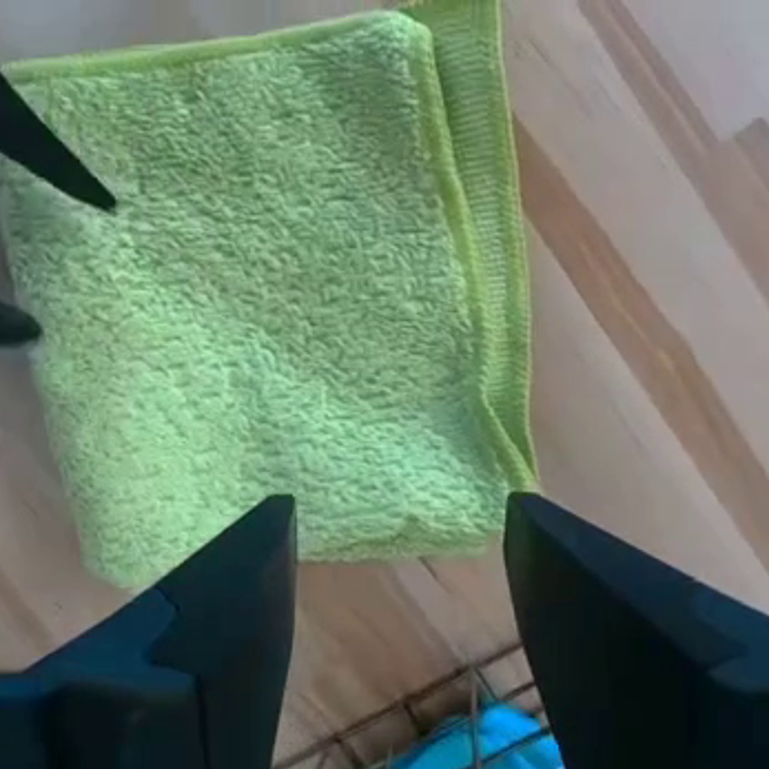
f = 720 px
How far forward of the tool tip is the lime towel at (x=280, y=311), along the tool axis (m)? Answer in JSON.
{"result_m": 0.109}
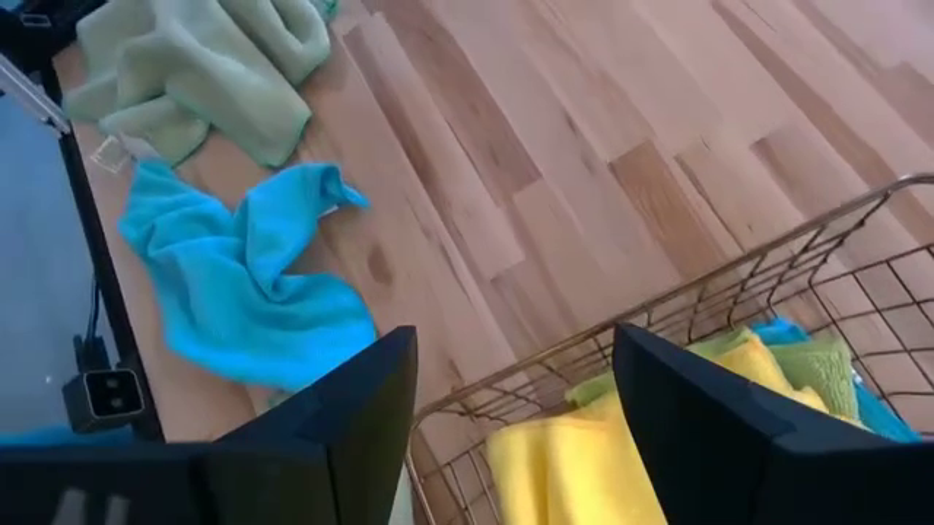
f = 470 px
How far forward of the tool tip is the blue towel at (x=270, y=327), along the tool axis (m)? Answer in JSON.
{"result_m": 0.241}
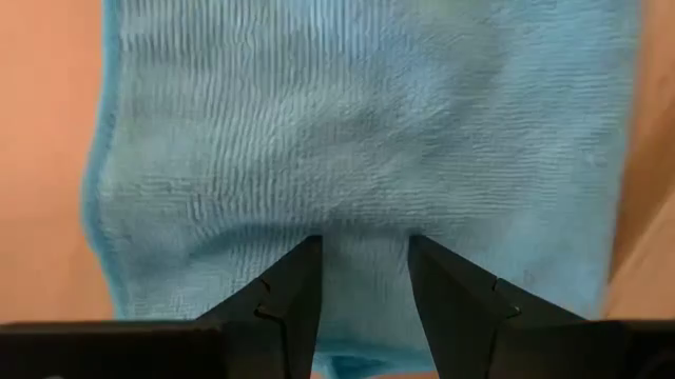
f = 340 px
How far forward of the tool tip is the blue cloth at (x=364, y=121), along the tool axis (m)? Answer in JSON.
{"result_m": 0.008}
